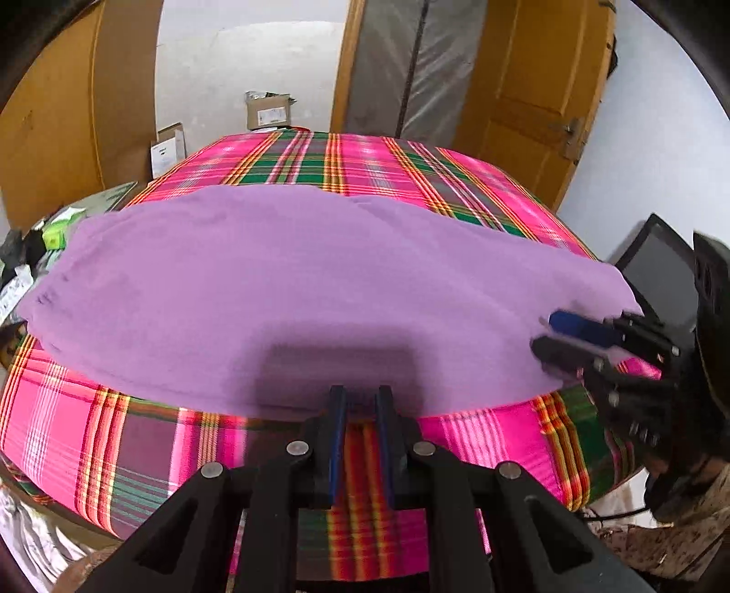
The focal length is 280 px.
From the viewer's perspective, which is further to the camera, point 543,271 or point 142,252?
point 543,271

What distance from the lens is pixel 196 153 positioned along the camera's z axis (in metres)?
0.43

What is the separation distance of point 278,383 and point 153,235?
0.569 feet

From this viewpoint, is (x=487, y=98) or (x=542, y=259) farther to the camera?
(x=487, y=98)

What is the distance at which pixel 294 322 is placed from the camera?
154 mm

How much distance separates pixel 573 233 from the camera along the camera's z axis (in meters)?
0.40

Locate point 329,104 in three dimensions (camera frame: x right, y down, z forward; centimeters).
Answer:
(-16.1, -105.7, 107.2)

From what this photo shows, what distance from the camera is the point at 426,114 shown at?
138.7 cm

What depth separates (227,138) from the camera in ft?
1.69

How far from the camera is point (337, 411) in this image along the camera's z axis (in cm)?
9.7

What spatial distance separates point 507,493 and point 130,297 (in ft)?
0.75

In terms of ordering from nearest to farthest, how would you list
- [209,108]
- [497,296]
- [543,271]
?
[497,296] < [543,271] < [209,108]

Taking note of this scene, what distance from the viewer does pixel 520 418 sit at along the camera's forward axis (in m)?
0.14

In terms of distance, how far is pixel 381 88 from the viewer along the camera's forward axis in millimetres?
1232

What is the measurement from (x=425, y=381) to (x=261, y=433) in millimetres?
88

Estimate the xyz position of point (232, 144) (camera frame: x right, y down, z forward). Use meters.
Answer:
(-0.276, -0.373, 0.465)

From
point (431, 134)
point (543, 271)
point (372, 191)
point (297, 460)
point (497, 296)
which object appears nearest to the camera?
point (297, 460)

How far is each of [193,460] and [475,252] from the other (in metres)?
0.24

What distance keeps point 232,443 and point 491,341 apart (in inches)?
6.28

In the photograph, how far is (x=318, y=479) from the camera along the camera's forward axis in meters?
0.07

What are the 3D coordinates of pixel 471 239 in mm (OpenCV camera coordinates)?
(95, -70, 225)

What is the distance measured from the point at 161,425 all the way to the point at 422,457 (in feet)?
0.42
